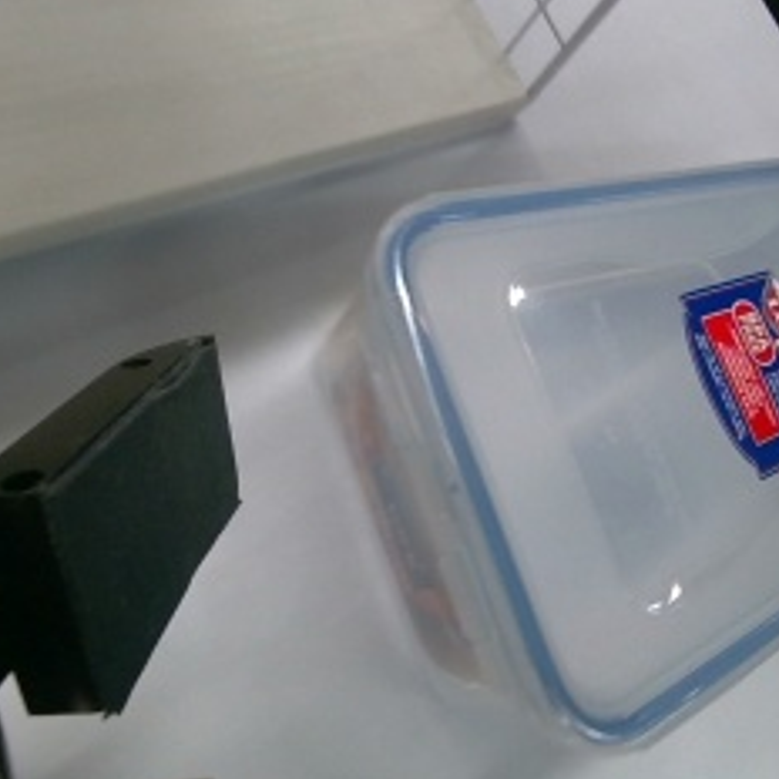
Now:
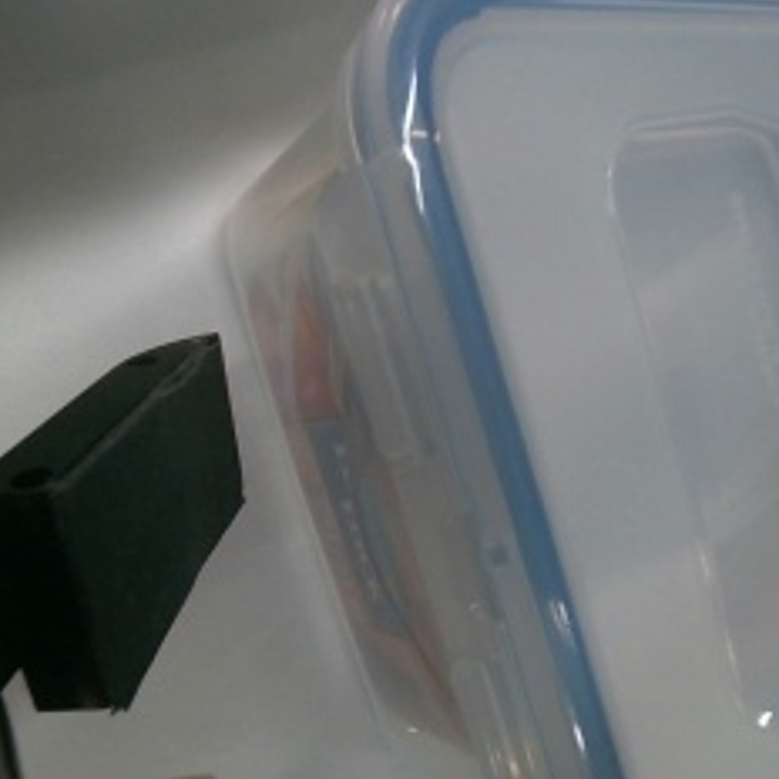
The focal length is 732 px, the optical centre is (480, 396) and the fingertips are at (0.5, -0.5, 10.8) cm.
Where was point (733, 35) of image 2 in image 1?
[603, 218]
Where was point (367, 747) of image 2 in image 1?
[413, 683]
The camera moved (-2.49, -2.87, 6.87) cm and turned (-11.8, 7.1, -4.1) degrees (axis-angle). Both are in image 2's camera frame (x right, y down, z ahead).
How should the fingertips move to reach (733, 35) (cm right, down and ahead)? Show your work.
Match in image 1: (603, 218)
Lens distortion: small
Without the rotation = (603, 218) rotated by (11.8, -7.1, 4.1) degrees = (535, 58)
Shift in x = 535 - 733 = -198 px
Pixels from centre = 535 - 480 = 55 px
Depth = (focal length * move right - pixels from centre * move ahead) / shift = (732 * (-2.49) - 55 * 6.87) / (-198) = (-1822.68 - 377.85) / (-198) = -2200.53 / (-198) = 11.1 cm
Right of the camera = (x - centre x) * depth / focal length = (733 - 480) * 11.1 / 732 = 3.8 cm
Down from the camera = (y - centre y) * depth / focal length = (35 - 396) * 11.1 / 732 = -5.5 cm
From the fingertips = (right, down, depth) - fingertips = (3.8, -5.5, 11.1) - (0.5, -0.5, 10.8) = (3.3, -5.0, 0.3) cm
Would closing now pinch that exact spot? no
